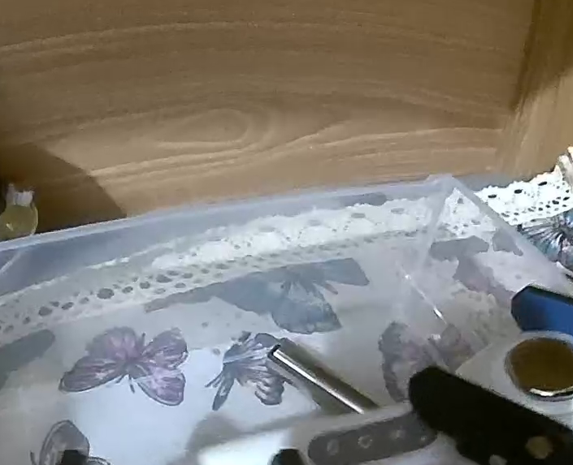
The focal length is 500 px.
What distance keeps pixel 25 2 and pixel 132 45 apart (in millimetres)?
65

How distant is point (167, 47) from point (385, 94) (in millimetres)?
168

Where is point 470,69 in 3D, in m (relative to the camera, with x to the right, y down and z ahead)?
(0.158, -0.142, 0.388)

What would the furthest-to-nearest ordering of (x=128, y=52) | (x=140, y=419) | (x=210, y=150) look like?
(x=210, y=150)
(x=128, y=52)
(x=140, y=419)

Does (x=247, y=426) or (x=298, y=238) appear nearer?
(x=247, y=426)

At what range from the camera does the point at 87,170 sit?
0.285 meters

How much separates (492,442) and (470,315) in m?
0.163

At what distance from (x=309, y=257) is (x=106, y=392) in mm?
136

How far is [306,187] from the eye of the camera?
37.4 cm

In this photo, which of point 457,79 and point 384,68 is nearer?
point 384,68

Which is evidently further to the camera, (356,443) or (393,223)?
(393,223)

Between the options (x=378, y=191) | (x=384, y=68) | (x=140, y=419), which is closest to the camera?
(x=140, y=419)

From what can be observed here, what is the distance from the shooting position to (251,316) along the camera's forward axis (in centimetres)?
24.0

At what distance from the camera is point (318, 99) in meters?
0.339

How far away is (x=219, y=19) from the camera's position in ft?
0.907

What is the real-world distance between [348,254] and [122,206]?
14.4 cm

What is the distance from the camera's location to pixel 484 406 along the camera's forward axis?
0.121 metres

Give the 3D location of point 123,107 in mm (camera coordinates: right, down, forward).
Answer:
(-91, -76, 277)

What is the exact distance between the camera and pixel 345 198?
215mm

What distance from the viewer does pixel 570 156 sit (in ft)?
1.184

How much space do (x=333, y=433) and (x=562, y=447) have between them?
2.67 inches

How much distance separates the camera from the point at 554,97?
1.260 ft

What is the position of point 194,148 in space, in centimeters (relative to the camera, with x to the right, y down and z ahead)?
(-5.7, -5.5, 31.4)
